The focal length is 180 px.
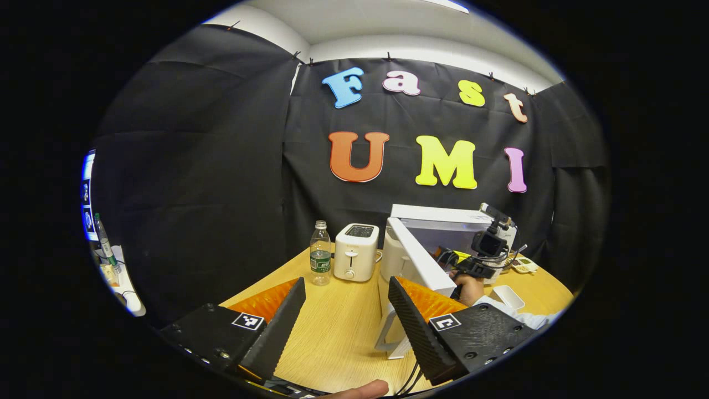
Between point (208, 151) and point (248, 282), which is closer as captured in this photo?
point (208, 151)

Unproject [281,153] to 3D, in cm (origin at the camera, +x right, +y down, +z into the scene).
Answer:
(-35.5, -27.1, 81.2)

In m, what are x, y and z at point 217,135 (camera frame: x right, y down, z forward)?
(-0.570, -0.316, 0.537)

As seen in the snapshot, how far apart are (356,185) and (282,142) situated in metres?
0.455

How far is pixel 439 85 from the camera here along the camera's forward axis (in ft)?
2.428

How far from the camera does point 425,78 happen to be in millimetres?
751

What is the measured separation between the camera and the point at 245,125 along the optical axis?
632 mm

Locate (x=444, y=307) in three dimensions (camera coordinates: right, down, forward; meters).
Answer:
(0.061, 0.079, 0.085)

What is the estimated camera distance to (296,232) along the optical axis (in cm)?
88.4

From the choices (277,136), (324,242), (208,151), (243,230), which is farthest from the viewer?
(277,136)

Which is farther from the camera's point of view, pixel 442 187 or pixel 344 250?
pixel 442 187

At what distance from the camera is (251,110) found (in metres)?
0.634

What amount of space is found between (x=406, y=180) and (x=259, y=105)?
33.36 inches

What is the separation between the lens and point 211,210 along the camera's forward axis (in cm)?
56.3

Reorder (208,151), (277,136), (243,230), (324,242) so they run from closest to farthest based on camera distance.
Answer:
(324,242), (208,151), (243,230), (277,136)

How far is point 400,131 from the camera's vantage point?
2.686ft

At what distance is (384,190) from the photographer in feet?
2.759

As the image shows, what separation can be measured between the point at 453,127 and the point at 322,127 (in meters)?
0.712

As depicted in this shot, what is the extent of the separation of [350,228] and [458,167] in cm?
65.4

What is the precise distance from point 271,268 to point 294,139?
768 mm

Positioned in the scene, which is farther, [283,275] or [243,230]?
[243,230]

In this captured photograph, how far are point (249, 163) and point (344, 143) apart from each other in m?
0.471

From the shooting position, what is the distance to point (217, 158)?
0.562 meters
